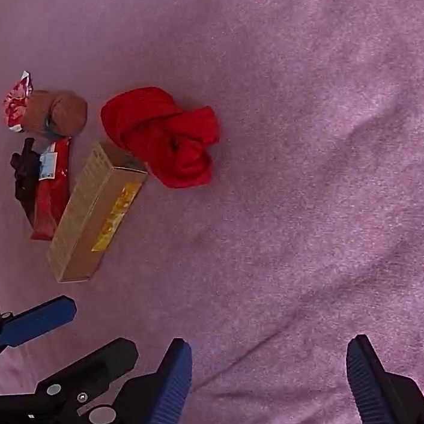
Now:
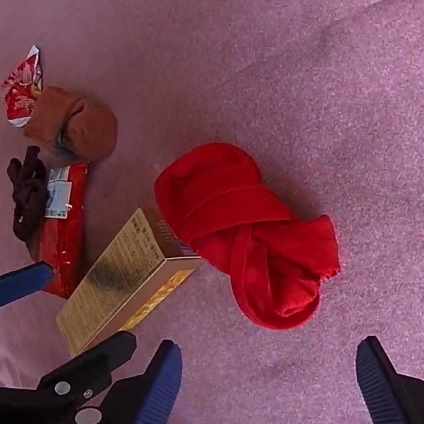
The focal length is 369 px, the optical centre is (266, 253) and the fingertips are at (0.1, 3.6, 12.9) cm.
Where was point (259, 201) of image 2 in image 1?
[163, 104]
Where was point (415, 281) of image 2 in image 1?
[277, 133]
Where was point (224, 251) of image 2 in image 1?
[142, 142]
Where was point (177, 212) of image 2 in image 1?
[114, 126]
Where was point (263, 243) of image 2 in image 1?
[168, 132]
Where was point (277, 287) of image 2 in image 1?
[176, 152]
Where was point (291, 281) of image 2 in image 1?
[184, 145]
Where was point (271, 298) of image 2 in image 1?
[173, 160]
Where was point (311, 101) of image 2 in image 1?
[200, 47]
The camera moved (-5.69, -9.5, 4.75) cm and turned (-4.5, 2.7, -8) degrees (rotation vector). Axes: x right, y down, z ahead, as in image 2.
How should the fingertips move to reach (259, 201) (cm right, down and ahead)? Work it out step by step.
Same point in image 1: (163, 104)
Lens distortion: too large to triangulate
Depth by eye ≈ 15.4 cm
Right of the camera = (x − centre x) × depth / focal length = (259 − 266) × 15.4 / 369 = -0.3 cm
Down from the camera = (y − centre y) × depth / focal length = (201 − 253) × 15.4 / 369 = -2.2 cm
From the fingertips = (right, down, depth) − fingertips = (-0.3, -2.2, 15.4) − (0.1, 3.6, 12.9) = (-0.4, -5.8, 2.5) cm
Between the fingers? no
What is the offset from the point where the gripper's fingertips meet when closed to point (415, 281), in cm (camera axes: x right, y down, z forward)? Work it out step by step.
Same point in image 1: (277, 133)
Lens distortion: significant, but it mostly cancels in the depth
Corrected for the turn = (277, 133) rotated by (4.5, -2.7, 8) degrees = (279, 102)
Shift in y = 102 − 281 = -179 px
Pixels from centre = 102 − 253 = -151 px
Depth = (focal length × move down − pixels from centre × move ahead) / shift = (369 × (-9.5) − (-151) × 4.75) / (-179) = (-3505.5 − (-717.25)) / (-179) = -2788.25 / (-179) = 15.6 cm
Right of the camera ≈ 6.7 cm
Down from the camera ≈ 1.3 cm
From the fingertips = (right, down, depth) − fingertips = (6.7, 1.3, 15.6) − (0.1, 3.6, 12.9) = (6.6, -2.3, 2.7) cm
Between the fingers? no
